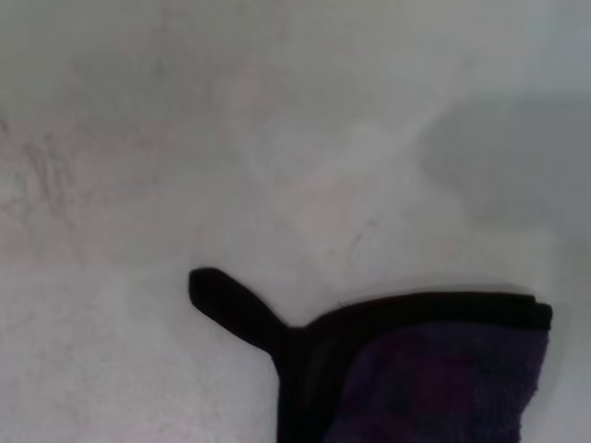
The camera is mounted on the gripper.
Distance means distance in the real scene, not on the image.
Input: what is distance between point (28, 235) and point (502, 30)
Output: Approximately 241 mm
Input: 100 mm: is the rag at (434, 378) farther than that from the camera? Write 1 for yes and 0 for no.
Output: 1
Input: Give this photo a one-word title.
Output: Potholder
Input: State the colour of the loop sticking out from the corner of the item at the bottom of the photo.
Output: The loop is black.
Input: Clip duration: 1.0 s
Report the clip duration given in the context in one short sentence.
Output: The clip duration is 1.0 s.
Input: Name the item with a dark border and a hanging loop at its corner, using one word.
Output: Cloth
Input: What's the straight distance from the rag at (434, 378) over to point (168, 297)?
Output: Approximately 124 mm
